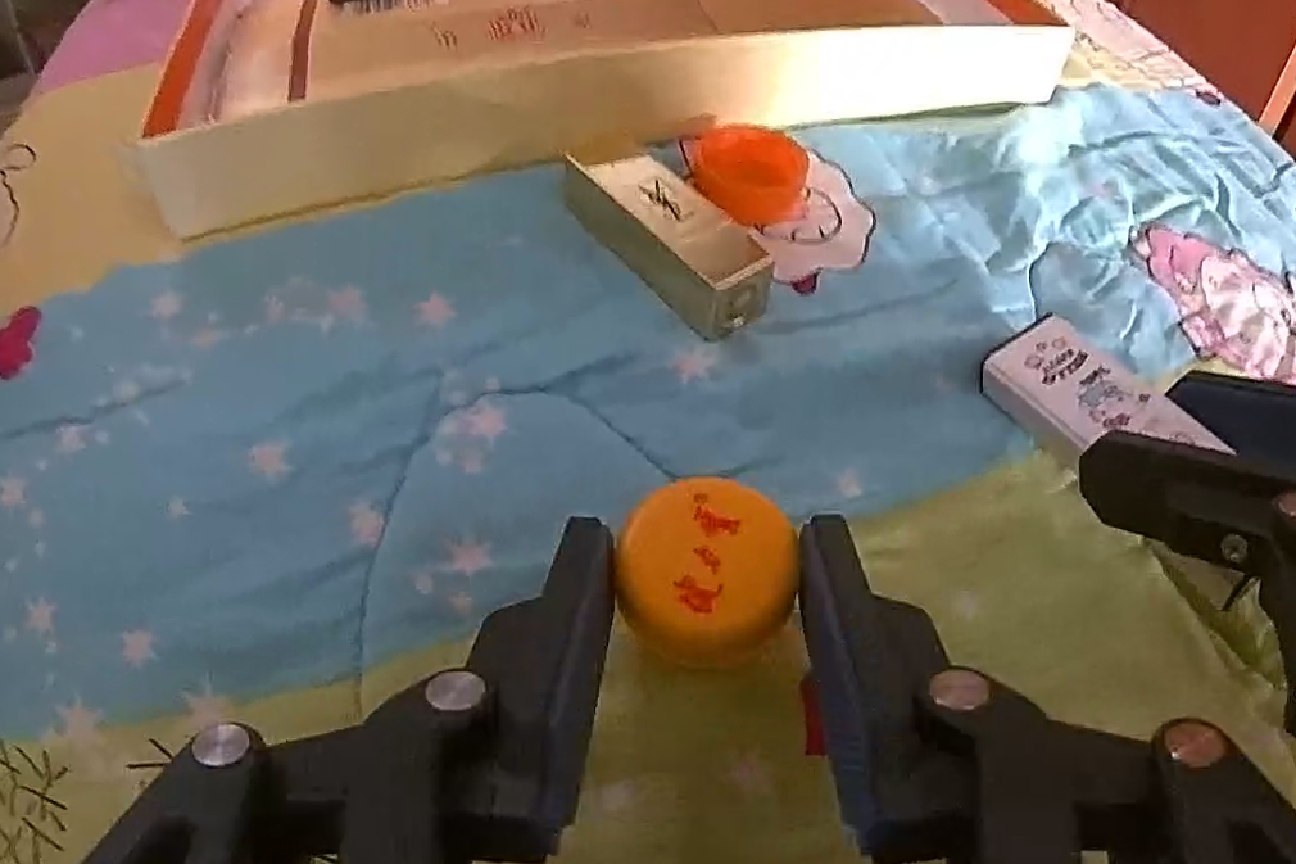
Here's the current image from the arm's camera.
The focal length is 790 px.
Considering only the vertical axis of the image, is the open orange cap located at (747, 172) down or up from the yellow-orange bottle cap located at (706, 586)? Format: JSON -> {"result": "up"}
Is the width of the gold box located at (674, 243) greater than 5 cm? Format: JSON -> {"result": false}
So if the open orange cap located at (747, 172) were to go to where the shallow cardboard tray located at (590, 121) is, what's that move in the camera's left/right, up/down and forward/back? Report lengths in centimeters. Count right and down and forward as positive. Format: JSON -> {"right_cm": -4.2, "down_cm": -1.6, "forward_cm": 0.4}
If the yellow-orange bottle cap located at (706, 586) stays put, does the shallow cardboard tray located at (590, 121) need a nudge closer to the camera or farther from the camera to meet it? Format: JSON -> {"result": "closer"}
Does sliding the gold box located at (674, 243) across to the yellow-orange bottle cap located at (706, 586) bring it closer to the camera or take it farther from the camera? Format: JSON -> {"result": "closer"}
